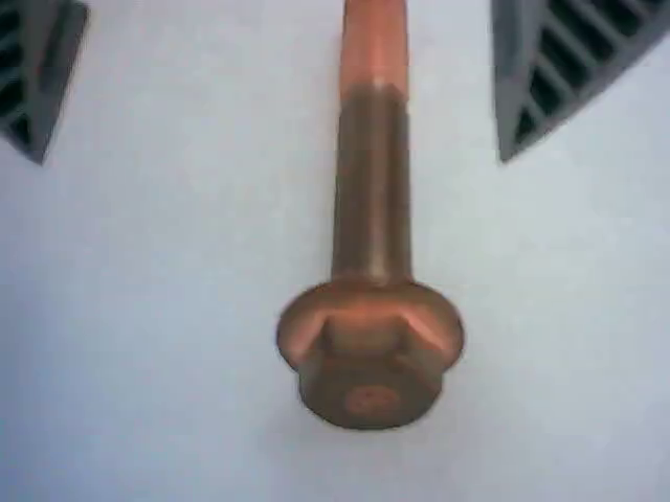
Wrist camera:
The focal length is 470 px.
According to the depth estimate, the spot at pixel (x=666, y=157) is 119 mm from the camera.
